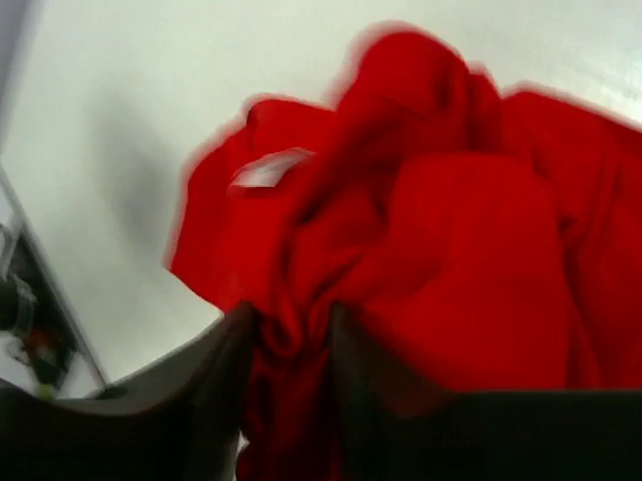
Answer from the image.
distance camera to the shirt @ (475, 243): 15 cm
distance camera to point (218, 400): 8 cm
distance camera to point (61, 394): 47 cm
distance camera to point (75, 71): 49 cm
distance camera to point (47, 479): 3 cm
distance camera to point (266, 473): 12 cm
